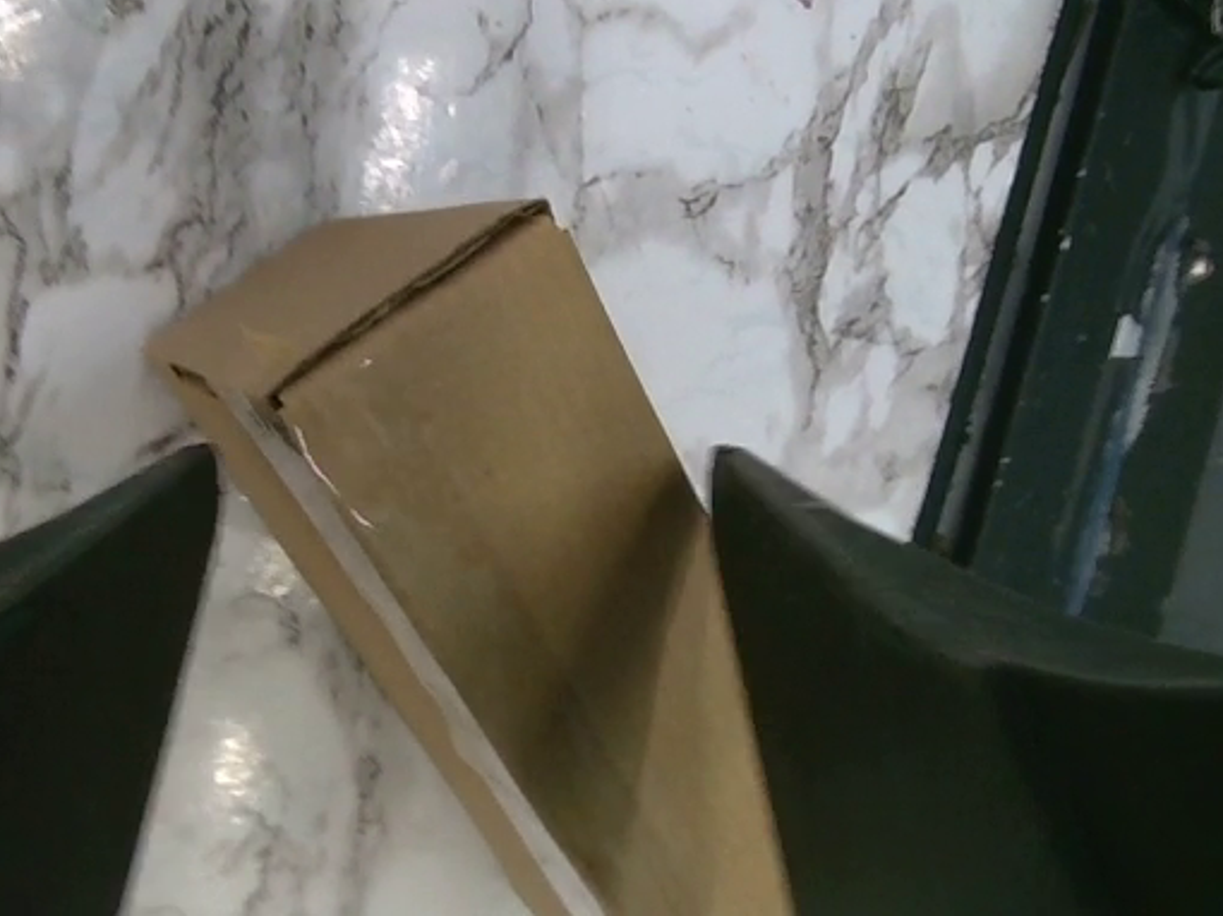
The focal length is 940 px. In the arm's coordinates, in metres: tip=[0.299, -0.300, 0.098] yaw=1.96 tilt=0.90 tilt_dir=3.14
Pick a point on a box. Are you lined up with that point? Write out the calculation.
Box: pixel (411, 382)
Going straight down, the gripper lands at: (460, 470)
Error right in the picture: about -0.015 m
Error up in the picture: about 0.016 m
Picture right, in the arm's axes = (cos(yaw), sin(yaw)) = (cos(1.96), sin(1.96)) = (-0.379, 0.925)
Picture up, in the arm's axes = (-sin(yaw), cos(yaw)) = (-0.925, -0.379)
Move = error right * picture right + error up * picture up = -0.015 * (-0.379, 0.925) + 0.016 * (-0.925, -0.379) = (-0.009, -0.020) m
Goal = tip + move = (0.299, -0.300) + (-0.009, -0.020) = (0.290, -0.320) m
Distance to move = sqrt((-0.009)^2 + (-0.020)^2) = 0.022 m
Lined up (within 0.02 m)? 0.022 >= 0.02, so no
